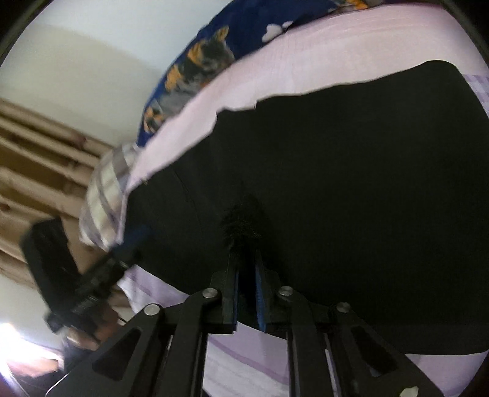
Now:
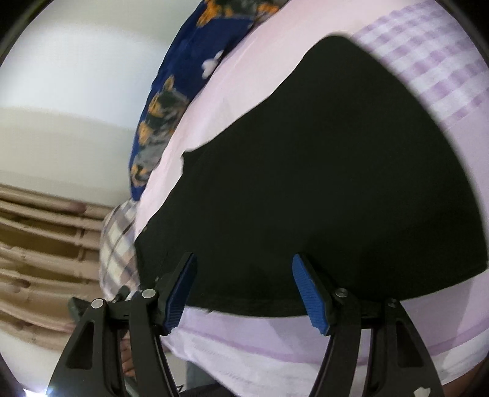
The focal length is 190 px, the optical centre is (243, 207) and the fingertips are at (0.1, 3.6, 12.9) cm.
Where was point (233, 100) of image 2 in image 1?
[293, 73]
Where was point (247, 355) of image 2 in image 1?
[238, 365]
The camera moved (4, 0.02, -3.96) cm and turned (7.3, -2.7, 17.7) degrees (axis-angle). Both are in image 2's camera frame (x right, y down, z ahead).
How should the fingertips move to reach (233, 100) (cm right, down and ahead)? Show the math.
Same point in image 1: (293, 73)
Lens distortion: too large to triangulate
Depth by eye ≈ 24.4 cm
Right of the camera ≈ -1.5 cm
Down from the camera ≈ -15.7 cm
Offset = (right, down, depth) - fingertips = (-1.5, -15.7, 24.4) - (0.1, 3.6, 12.9) = (-1.6, -19.3, 11.5) cm
Between the fingers? no
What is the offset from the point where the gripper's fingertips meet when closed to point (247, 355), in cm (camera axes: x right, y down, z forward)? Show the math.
Same point in image 1: (238, 365)
Lens distortion: too large to triangulate
Depth by eye ≈ 14.2 cm
Right of the camera ≈ 0.3 cm
Down from the camera ≈ 14.3 cm
Offset = (right, down, depth) - fingertips = (0.3, 14.3, 14.2) - (0.1, 3.6, 12.9) = (0.2, 10.7, 1.3) cm
Between the fingers? no
